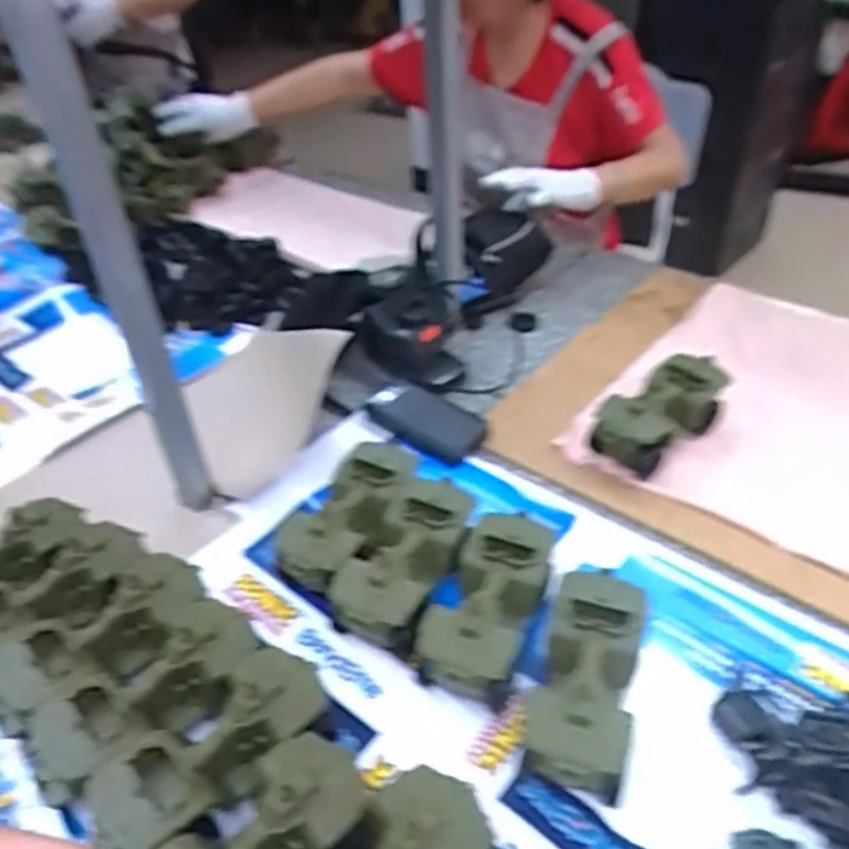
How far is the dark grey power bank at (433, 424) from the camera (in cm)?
91.3
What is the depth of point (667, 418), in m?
0.81
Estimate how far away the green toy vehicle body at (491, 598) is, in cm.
65.3
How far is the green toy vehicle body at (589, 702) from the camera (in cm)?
59.2
